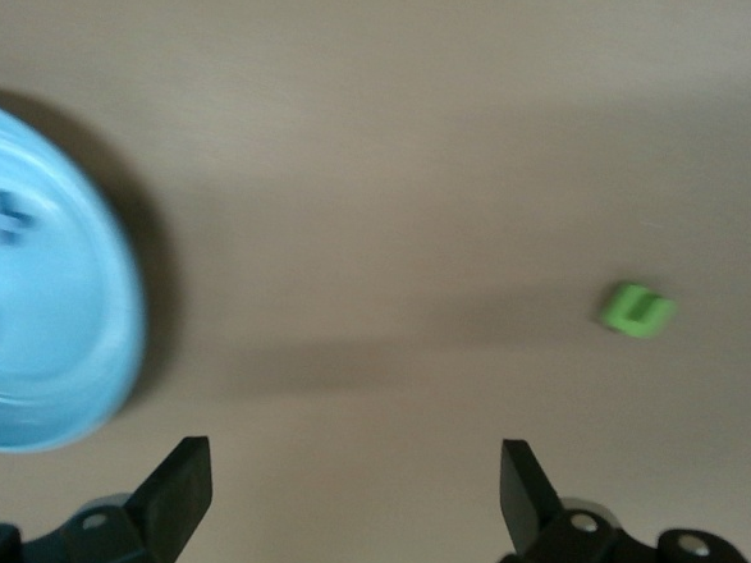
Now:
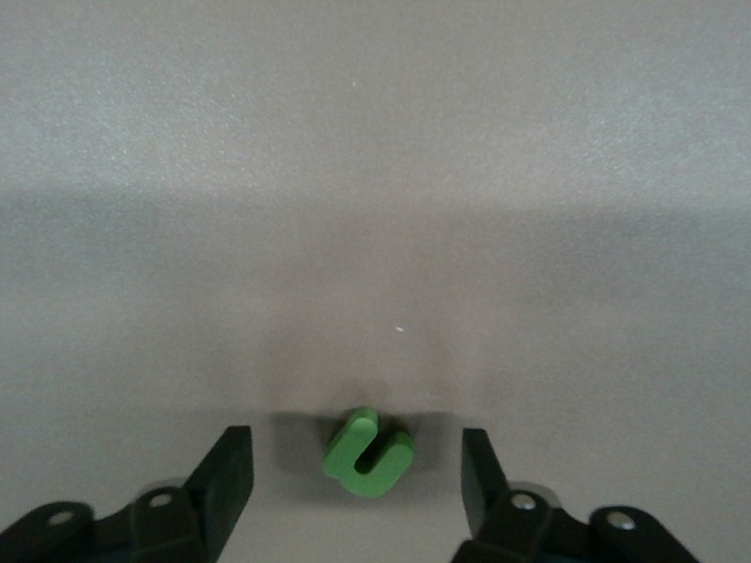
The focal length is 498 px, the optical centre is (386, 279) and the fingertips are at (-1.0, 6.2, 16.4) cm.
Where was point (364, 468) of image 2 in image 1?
[633, 318]
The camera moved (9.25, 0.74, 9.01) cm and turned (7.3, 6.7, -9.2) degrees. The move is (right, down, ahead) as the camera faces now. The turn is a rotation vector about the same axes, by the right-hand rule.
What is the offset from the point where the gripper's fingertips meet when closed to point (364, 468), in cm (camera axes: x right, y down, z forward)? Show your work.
Match in image 1: (633, 318)
Lens distortion: small
Without the rotation = (633, 318) rotated by (-7.3, -6.7, 9.2) degrees = (555, 413)
Parallax in x = 555 - 364 = 191 px
Pixels from centre = 555 - 386 = 169 px
Depth = (focal length · move right - pixels from centre · move ahead) / parallax = (498 · 9.25 - 169 · 9.01) / 191 = (4606.5 - 1522.69) / 191 = 3083.81 / 191 = 16.1 cm
Right of the camera = (x - centre x) · depth / focal length = (364 - 386) · 16.1 / 498 = -0.7 cm
Down from the camera = (y - centre y) · depth / focal length = (468 - 279) · 16.1 / 498 = 6.1 cm
Offset = (right, down, depth) - fingertips = (-0.7, 6.1, 16.1) - (-1.0, 6.2, 16.4) = (0.3, -0.1, -0.3) cm
Between the fingers? yes
